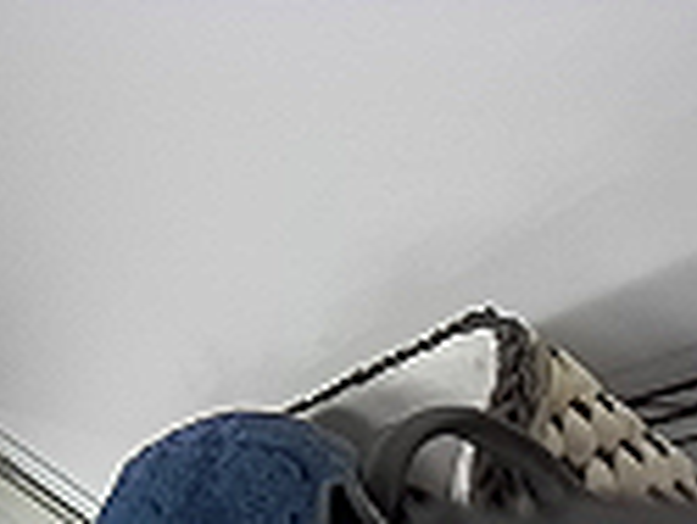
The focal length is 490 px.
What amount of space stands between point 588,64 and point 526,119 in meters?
0.039

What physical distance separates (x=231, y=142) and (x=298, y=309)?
18.0 cm

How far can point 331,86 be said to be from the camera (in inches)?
12.29

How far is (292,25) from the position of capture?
295 millimetres

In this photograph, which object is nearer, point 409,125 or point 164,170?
point 409,125

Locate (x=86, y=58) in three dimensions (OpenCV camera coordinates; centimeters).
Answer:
(-20.8, -16.2, 36.6)

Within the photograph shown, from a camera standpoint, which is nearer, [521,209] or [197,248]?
[521,209]

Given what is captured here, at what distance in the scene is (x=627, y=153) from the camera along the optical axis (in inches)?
11.02

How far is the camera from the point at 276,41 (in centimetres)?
30.5

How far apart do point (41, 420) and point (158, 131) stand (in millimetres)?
965

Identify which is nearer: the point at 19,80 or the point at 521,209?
the point at 521,209

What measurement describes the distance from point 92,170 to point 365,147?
286mm

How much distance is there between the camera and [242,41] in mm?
312

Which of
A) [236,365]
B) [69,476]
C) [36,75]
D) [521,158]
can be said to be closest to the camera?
[521,158]

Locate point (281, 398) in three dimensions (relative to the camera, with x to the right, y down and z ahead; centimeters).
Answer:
(-8.3, 16.9, 59.3)

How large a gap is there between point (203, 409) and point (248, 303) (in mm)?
288

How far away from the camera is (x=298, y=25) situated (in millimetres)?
294

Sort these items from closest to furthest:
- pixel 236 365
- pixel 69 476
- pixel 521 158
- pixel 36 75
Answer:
pixel 521 158, pixel 36 75, pixel 236 365, pixel 69 476

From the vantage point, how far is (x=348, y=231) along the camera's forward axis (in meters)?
0.391

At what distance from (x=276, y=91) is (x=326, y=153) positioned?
54mm

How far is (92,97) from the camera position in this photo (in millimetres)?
391

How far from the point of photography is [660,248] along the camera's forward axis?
310 mm

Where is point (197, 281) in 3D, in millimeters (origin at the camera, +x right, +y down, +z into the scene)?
(-161, 21, 506)
